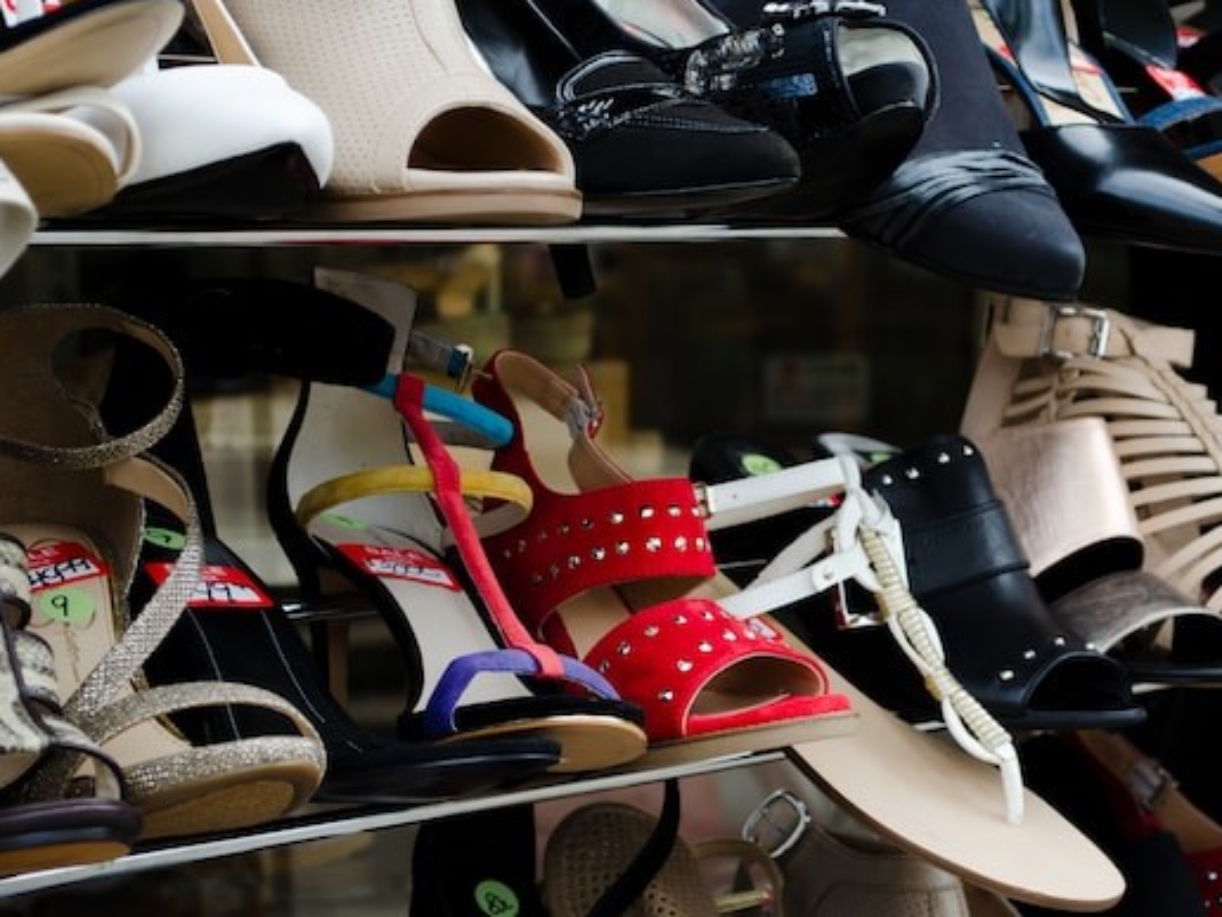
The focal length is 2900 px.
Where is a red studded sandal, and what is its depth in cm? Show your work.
Location: (640, 584)
Edges: (474, 380), (773, 745)
Size in the image = √((773 - 474)² + (745 - 380)²) = 472 px
Actual size ≈ 19.0 cm
Depth = focal length · actual size / size in the image = 2900 · 19.0 / 472 = 116.7 cm
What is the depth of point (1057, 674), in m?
1.220
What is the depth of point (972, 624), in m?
1.217
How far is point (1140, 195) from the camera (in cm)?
119.2
